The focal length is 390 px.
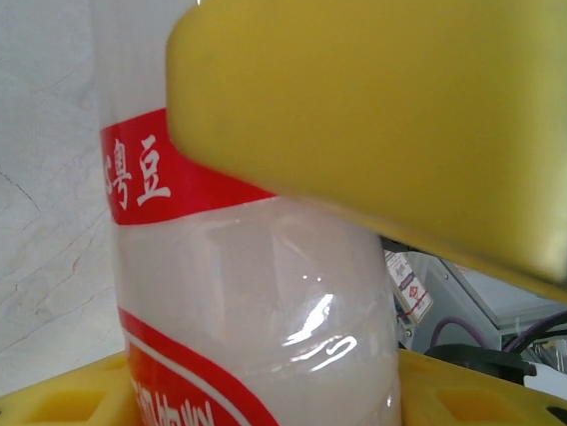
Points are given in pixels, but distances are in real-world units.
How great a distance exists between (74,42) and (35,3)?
0.040 m

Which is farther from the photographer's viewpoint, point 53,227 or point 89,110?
point 89,110

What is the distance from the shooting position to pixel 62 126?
290 millimetres

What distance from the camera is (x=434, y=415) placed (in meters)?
0.062

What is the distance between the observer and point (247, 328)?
0.177ft

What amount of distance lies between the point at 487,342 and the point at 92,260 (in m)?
0.586

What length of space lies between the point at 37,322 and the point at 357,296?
24.3 centimetres

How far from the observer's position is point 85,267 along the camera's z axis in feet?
0.864

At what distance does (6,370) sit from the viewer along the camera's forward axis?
8.41 inches

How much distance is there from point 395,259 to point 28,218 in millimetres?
391

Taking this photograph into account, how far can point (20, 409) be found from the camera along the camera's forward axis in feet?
0.201

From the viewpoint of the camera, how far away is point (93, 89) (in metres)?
0.320

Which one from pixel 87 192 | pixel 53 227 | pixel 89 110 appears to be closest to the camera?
pixel 53 227

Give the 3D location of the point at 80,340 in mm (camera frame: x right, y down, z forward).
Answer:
(-131, 82, 244)

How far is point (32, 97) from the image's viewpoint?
0.929 feet

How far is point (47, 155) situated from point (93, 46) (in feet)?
0.367

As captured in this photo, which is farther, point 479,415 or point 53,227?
point 53,227

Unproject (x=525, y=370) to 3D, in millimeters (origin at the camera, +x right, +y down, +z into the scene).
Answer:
(176, 115, 288)

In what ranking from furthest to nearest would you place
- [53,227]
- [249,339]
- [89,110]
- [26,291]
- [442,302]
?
[442,302] > [89,110] > [53,227] > [26,291] > [249,339]

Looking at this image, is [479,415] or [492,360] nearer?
[479,415]

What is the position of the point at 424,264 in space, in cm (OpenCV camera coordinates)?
(20.3, 7.4, 57.0)

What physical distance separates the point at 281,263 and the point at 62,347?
0.240 metres

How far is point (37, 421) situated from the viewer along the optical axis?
61 millimetres
